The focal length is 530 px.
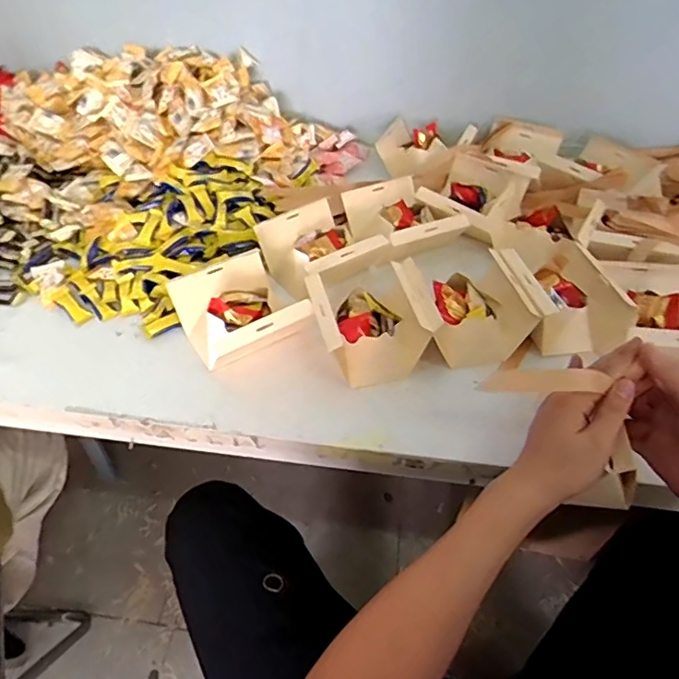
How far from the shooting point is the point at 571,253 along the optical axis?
28.77 inches

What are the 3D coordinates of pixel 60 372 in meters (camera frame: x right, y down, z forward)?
(-0.333, 0.039, 0.634)

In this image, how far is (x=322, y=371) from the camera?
0.625 metres

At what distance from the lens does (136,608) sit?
110.9 cm

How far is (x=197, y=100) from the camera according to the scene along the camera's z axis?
2.864 feet

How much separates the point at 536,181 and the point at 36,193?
802 millimetres

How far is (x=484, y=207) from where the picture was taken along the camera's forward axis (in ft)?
2.665

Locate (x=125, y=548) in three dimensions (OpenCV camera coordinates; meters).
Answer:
(-0.484, 0.471, 1.197)

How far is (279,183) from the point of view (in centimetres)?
86.7

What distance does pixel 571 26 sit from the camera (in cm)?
82.0

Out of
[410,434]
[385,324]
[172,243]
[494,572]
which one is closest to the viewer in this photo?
[494,572]

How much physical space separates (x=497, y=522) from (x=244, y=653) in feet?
1.207

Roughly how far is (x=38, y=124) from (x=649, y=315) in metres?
0.995

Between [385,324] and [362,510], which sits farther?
[362,510]

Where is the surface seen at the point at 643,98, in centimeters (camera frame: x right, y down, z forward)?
(51.1, -40.6, 89.2)

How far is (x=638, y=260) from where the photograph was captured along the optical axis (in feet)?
2.347

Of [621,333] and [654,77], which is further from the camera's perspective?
[654,77]

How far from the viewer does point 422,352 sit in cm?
64.8

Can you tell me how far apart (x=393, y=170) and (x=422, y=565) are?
702 mm

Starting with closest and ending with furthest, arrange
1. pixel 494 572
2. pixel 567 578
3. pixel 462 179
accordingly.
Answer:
pixel 494 572 → pixel 462 179 → pixel 567 578

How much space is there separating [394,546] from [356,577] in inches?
4.62

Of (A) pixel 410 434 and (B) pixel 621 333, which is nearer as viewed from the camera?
(A) pixel 410 434

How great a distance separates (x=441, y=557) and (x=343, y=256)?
0.391 m
